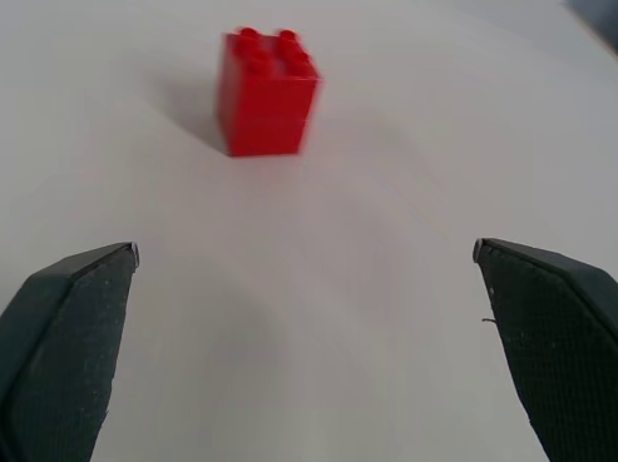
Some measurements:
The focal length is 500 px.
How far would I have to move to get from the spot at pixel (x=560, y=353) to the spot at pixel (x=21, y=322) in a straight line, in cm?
~8 cm
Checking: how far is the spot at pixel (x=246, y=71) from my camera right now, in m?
~0.17 m
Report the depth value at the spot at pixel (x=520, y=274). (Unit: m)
~0.09 m
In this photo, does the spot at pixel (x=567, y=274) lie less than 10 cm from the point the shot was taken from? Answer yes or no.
yes
